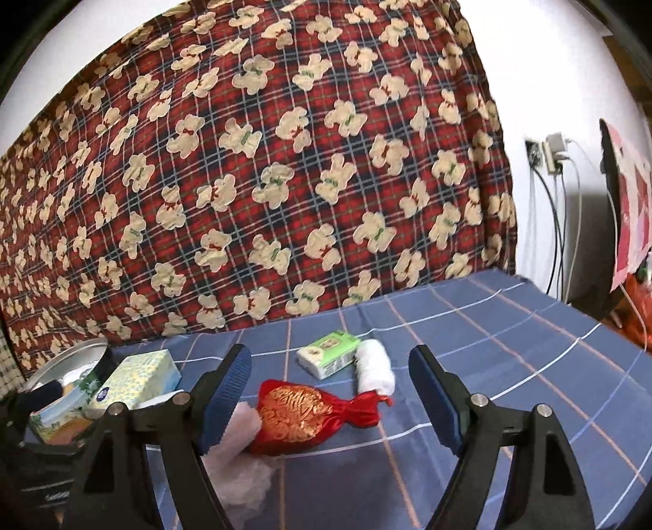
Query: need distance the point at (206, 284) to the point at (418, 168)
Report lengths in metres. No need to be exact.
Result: Roughly 0.43 metres.
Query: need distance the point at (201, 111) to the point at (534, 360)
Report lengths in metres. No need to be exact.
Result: Roughly 0.59 metres.
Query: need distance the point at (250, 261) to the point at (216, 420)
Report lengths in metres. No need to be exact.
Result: Roughly 0.37 metres.
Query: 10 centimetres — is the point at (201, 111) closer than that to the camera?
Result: No
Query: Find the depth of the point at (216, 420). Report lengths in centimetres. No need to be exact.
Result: It's roughly 7 centimetres from the lens.
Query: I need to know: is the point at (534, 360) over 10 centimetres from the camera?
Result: Yes
